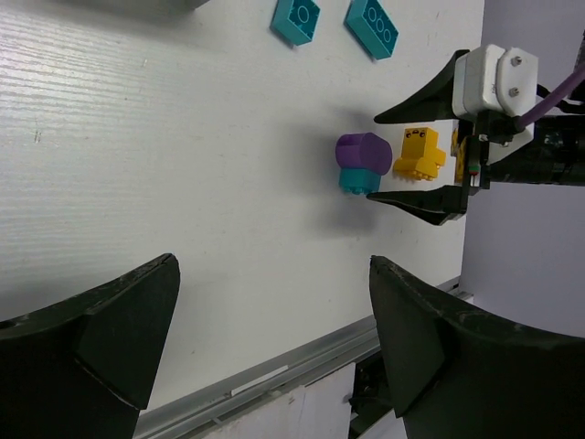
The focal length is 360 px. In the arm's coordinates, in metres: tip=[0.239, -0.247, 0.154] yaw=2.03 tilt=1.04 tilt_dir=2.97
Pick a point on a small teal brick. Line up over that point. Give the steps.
Small teal brick: at (368, 20)
Spot straight below the gripper: (134, 229)
Gap right in the image ~ 0.233 m
Gap up in the image ~ 0.198 m
Image right, in the arm's axes = (cos(yaw), sin(yaw)) = (cos(2.03), sin(2.03)) = (-0.443, 0.896)
Image up, in the arm's axes = (-sin(yaw), cos(yaw)) = (-0.896, -0.443)
Move = gap right * image right + gap up * image up = 0.233 * (-0.443, 0.896) + 0.198 * (-0.896, -0.443) = (-0.281, 0.121) m
New position = tip + move = (0.239, -0.247) + (-0.281, 0.121) = (-0.042, -0.126) m
Distance to move = sqrt((-0.281)**2 + 0.121**2) = 0.306 m
Lined up before moving (within 0.02 m)? 0.306 >= 0.02, so no
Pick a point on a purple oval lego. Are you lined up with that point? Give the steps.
Purple oval lego: at (358, 151)
Spot straight below the gripper: (134, 229)
Gap right in the image ~ 0.213 m
Gap up in the image ~ 0.064 m
Image right, in the arm's axes = (cos(yaw), sin(yaw)) = (cos(2.03), sin(2.03)) = (-0.443, 0.896)
Image up, in the arm's axes = (-sin(yaw), cos(yaw)) = (-0.896, -0.443)
Move = gap right * image right + gap up * image up = 0.213 * (-0.443, 0.896) + 0.064 * (-0.896, -0.443) = (-0.152, 0.162) m
New position = tip + move = (0.239, -0.247) + (-0.152, 0.162) = (0.087, -0.085) m
Distance to move = sqrt((-0.152)**2 + 0.162**2) = 0.222 m
Lined up (within 0.02 m)? 0.222 >= 0.02, so no
